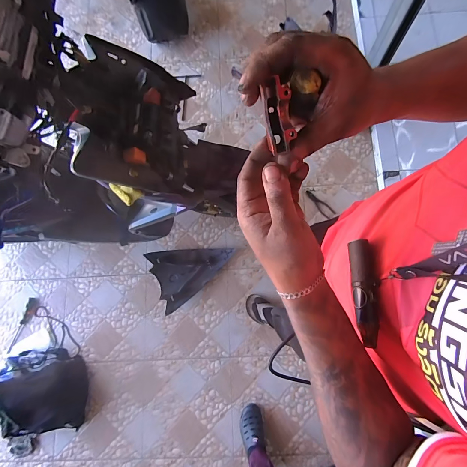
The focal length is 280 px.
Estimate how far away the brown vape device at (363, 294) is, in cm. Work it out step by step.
Opposite edges: (360, 239), (370, 348)
True span ≈ 12.3 cm
Span in pixels = √((370 - 360)² + (348 - 239)²) = 109 px
Distance = focal length × true span / span in pixels = 280 × 12.3 / 109 = 31.6 cm
